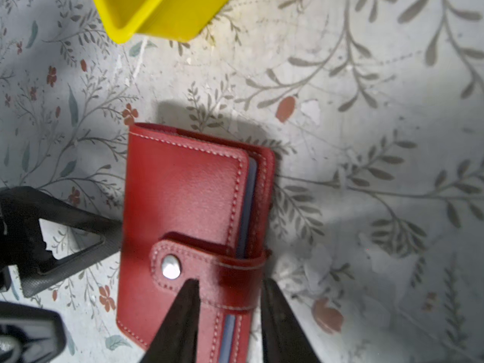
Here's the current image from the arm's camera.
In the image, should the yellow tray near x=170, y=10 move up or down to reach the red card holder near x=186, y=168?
Down.
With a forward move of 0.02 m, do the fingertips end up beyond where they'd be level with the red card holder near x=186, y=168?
No.
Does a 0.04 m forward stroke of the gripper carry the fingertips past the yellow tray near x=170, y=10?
No.
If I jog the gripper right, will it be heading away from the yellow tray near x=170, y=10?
Yes.
